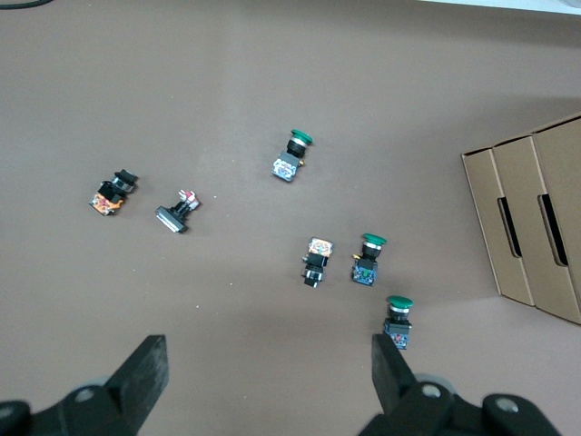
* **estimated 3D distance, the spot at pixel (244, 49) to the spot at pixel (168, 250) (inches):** 14.0
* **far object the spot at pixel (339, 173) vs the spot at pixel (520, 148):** spot at pixel (339, 173)
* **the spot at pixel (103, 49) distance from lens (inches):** 22.8
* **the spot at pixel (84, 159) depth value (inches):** 22.8
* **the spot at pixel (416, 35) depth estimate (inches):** 22.7
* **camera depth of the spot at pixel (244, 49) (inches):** 22.8
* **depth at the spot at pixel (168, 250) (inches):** 22.8
